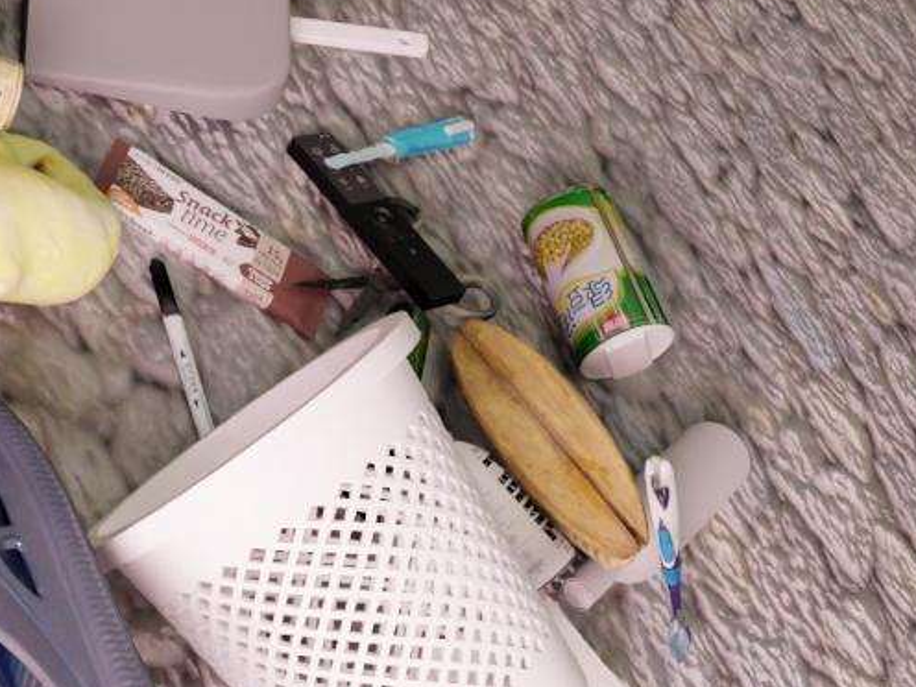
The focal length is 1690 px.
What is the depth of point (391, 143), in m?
1.125
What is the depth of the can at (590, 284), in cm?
114.9
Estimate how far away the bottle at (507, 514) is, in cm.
100.0
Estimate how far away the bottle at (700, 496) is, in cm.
106.6
